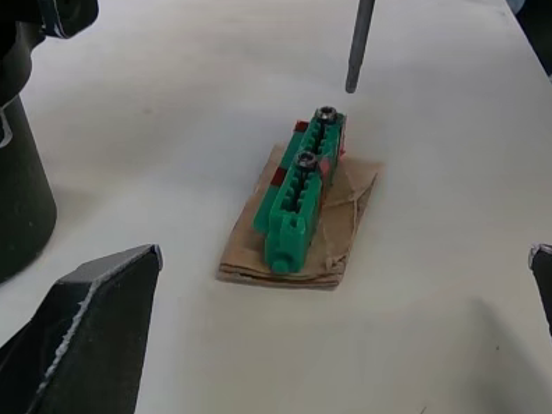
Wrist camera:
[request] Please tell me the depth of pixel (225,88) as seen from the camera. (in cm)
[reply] 19.1 centimetres
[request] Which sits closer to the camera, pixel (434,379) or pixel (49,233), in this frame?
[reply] pixel (434,379)
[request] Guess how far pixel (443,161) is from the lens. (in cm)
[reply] 16.4 centimetres
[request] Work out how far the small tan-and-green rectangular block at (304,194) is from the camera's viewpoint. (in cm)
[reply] 12.3 centimetres
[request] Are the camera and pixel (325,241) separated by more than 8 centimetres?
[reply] yes
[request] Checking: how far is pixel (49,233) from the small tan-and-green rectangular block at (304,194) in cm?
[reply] 6.1 centimetres
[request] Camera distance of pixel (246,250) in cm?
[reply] 12.7 centimetres
